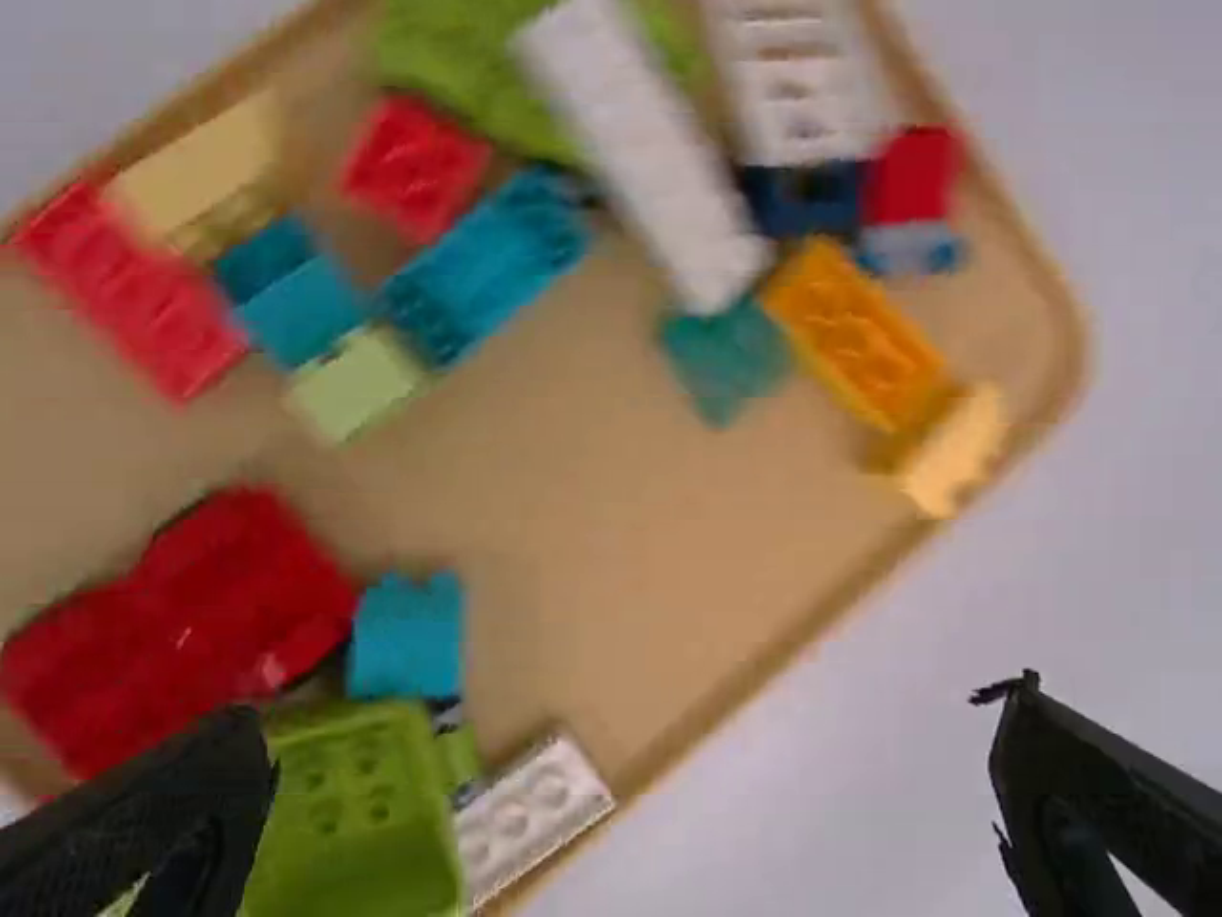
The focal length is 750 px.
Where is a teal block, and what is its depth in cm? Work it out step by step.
Location: (728, 358)
Edges: (679, 381), (774, 326)
Span in pixels = √((774 - 679)² + (381 - 326)²) = 110 px
True span ≈ 3.6 cm
Distance from the camera = focal length × true span / span in pixels = 750 × 3.6 / 110 = 24.5 cm
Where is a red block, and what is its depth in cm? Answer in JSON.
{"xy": [231, 606], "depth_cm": 22.0}
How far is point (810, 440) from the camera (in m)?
0.275
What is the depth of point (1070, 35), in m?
0.290
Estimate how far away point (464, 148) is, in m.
0.228
